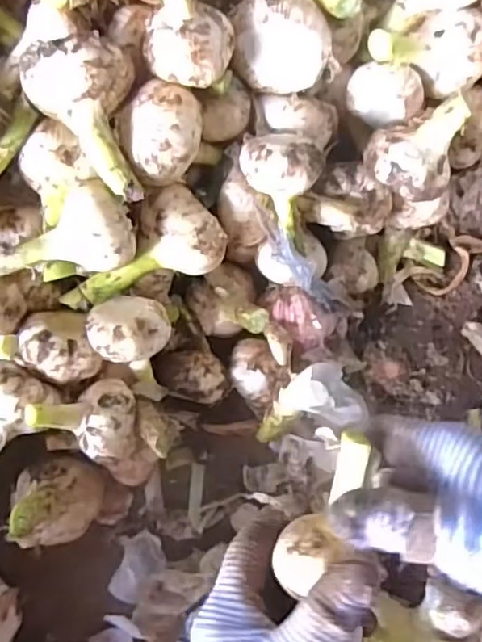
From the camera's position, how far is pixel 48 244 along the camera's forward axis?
368 millimetres

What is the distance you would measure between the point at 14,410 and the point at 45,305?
0.076m

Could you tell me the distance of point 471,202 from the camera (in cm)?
47.9

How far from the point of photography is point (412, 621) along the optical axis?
439mm

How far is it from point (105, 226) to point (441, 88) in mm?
245

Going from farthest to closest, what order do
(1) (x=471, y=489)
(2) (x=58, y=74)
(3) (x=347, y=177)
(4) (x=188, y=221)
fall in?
(3) (x=347, y=177) > (4) (x=188, y=221) > (2) (x=58, y=74) > (1) (x=471, y=489)

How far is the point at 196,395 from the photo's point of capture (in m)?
0.434

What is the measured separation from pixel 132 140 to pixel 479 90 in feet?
0.835

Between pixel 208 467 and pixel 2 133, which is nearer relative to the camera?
pixel 2 133

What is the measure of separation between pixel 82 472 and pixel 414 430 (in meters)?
0.241

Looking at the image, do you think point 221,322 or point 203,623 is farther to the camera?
point 221,322

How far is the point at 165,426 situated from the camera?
1.328 ft

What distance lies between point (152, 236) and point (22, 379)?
120mm

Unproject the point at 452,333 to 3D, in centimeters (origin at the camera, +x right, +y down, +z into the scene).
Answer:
(16.5, 0.9, 47.6)

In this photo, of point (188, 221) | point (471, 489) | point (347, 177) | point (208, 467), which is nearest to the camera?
point (471, 489)

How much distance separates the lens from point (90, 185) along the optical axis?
0.357 meters

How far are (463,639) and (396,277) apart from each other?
0.836 feet

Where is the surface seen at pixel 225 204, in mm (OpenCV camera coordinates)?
(-10, -76, 398)

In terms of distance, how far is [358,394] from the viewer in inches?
18.29

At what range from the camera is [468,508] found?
0.277 metres

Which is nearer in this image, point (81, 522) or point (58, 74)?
point (58, 74)

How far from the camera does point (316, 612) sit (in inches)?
11.09

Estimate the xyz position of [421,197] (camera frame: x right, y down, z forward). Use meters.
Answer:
(0.119, -0.081, 0.395)
